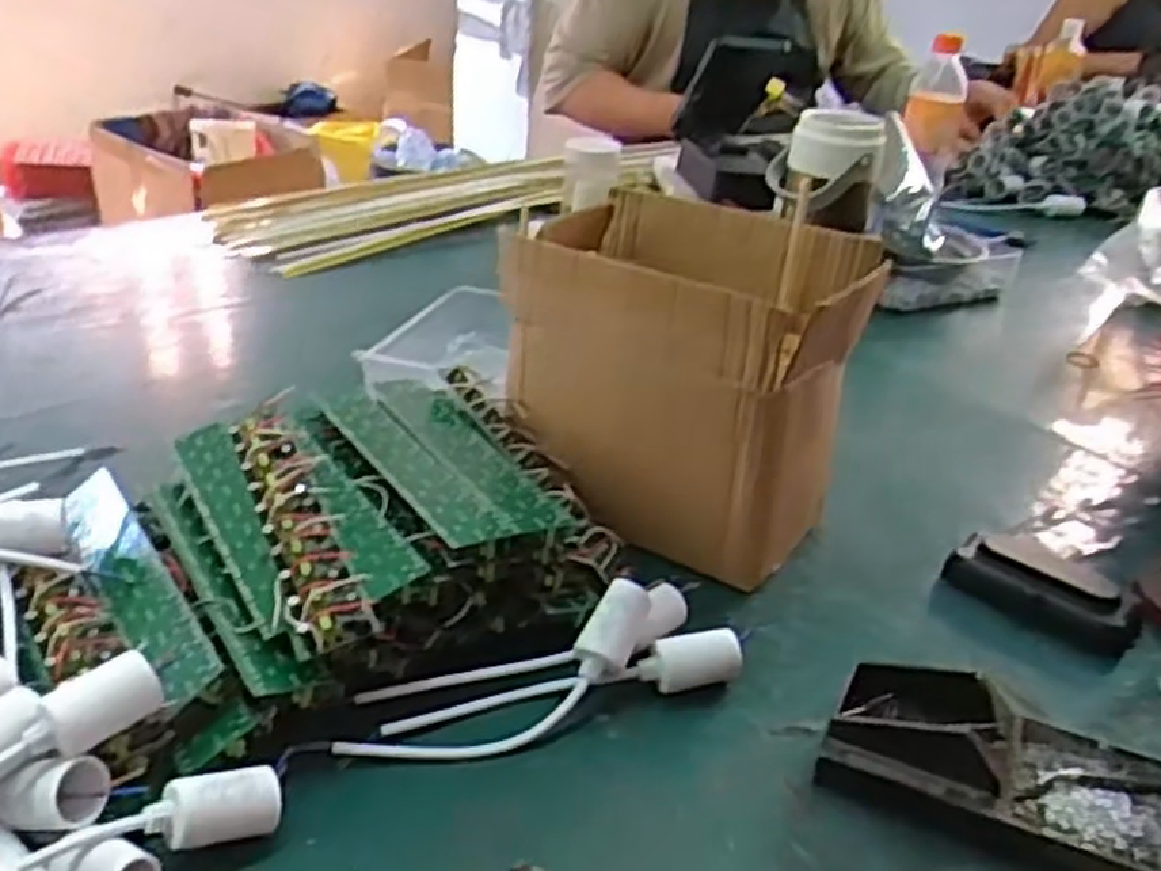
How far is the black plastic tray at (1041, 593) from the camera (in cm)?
63.6
